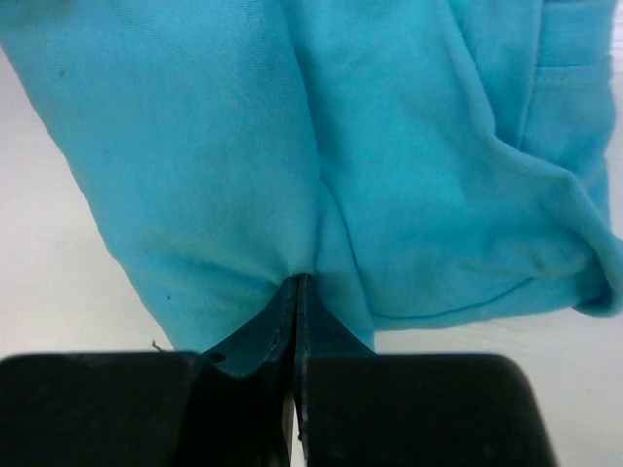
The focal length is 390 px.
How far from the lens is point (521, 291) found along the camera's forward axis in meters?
0.13

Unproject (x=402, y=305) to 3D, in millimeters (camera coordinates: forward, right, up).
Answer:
(144, 33, -26)

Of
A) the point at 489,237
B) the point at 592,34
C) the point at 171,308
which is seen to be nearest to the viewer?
the point at 592,34

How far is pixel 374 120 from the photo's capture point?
0.426ft

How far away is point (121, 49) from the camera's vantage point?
0.12 m

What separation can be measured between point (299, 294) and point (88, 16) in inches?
4.39

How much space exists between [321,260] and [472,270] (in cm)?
5.3

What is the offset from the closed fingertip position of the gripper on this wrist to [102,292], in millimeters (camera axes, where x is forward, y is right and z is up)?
(50, -105, -10)

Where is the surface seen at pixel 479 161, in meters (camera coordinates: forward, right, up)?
(0.124, 0.054, 0.024)

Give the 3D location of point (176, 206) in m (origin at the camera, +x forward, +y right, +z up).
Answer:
(0.134, -0.048, 0.010)

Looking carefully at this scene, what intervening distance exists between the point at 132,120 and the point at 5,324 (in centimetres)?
17.5

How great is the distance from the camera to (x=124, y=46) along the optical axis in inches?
4.82

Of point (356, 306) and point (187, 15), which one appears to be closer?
point (187, 15)

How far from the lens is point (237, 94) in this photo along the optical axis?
0.12 metres

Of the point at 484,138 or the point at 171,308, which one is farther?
the point at 171,308

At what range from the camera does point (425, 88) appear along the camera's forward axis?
12.1 centimetres

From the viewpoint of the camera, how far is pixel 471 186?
0.420 feet

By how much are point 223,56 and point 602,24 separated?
10.7cm

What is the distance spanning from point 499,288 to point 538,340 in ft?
0.15

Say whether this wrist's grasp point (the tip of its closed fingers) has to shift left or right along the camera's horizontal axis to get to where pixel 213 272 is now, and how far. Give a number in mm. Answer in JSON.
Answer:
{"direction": "left", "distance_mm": 32}

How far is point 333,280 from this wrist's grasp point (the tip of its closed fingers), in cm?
1.4

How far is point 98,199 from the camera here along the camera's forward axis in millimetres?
143

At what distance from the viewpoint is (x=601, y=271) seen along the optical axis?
0.12m

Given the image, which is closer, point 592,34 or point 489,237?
point 592,34

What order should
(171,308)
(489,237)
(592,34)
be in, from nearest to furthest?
(592,34) < (489,237) < (171,308)

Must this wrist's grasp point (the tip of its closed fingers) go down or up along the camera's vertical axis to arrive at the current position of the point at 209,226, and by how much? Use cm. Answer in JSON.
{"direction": "up", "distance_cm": 2.3}

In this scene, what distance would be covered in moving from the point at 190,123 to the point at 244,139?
0.063 feet
